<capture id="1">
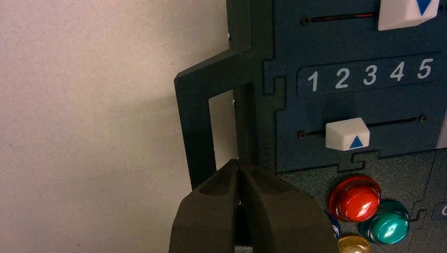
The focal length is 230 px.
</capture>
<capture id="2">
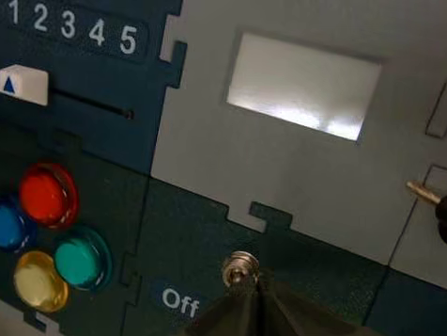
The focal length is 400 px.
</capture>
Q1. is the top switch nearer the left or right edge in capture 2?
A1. left

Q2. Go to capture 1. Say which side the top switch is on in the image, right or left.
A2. right

